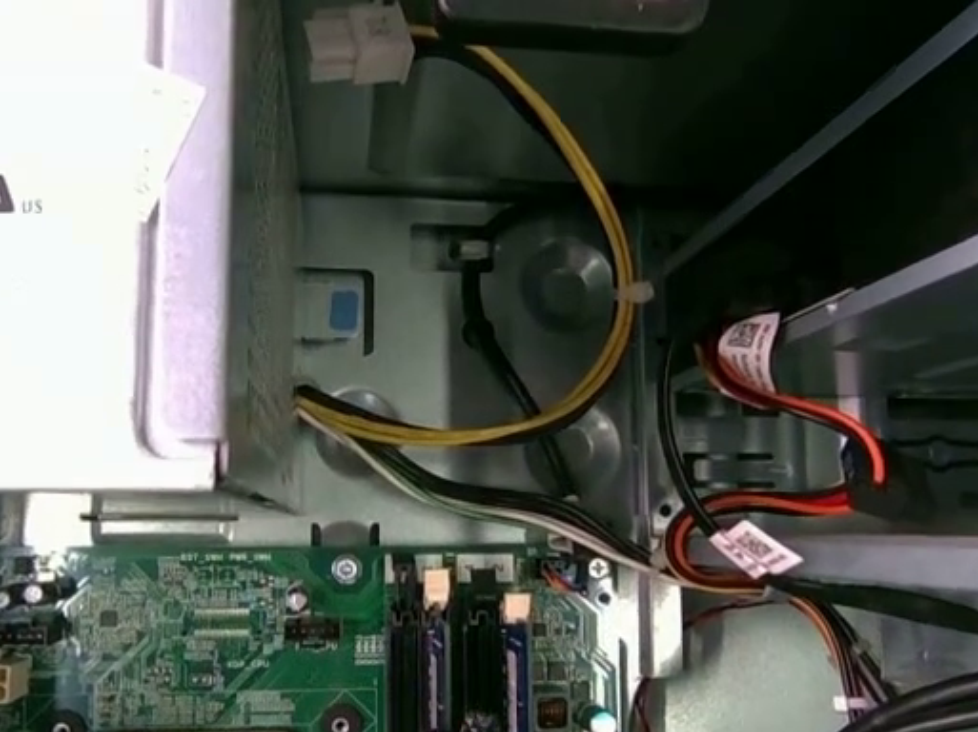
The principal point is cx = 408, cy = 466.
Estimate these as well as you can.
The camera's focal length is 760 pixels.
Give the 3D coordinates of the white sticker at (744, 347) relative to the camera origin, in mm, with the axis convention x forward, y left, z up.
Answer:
(170, -76, 27)
